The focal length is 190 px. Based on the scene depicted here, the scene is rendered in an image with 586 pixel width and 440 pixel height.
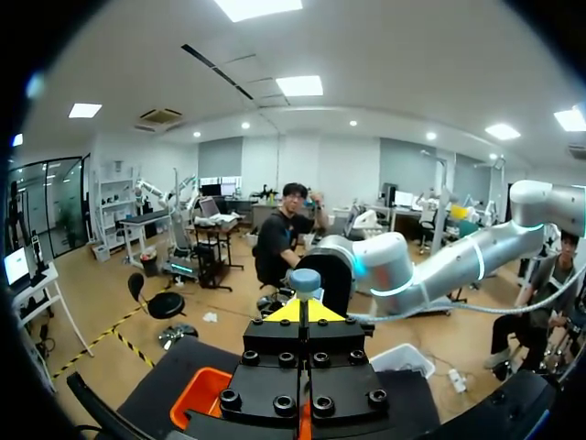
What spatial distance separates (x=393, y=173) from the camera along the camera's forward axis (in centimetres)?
453.5

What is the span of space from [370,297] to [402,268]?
1.930 m

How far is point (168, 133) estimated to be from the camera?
3.275m

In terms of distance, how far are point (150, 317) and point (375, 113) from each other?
14.043 ft

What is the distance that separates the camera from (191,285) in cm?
202.5

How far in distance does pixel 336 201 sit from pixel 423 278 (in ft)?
15.141

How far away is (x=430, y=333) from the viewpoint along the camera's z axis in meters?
1.319

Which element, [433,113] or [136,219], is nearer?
[136,219]

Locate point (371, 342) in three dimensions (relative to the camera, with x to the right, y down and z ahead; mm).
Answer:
(566, 930, 1339)

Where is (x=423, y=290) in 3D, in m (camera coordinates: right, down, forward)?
(0.234, 0.118, 0.312)

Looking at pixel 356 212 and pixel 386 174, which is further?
pixel 386 174

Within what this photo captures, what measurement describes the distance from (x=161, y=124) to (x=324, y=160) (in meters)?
3.995

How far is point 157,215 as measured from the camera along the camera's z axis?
96.98 inches

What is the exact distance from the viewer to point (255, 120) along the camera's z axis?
137.82 inches

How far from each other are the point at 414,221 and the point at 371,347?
13.575 feet

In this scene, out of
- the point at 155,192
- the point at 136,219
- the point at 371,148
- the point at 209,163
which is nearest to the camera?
the point at 155,192

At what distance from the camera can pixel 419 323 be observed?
58.39 inches

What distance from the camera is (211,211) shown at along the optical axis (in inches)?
85.22

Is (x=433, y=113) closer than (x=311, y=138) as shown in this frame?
Yes

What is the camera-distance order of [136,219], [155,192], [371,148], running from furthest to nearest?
[371,148], [136,219], [155,192]

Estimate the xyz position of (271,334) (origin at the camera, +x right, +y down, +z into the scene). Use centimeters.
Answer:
(-1.4, 4.6, 7.6)

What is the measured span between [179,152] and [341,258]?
19.680ft

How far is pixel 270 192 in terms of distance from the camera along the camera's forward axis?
13.470 ft
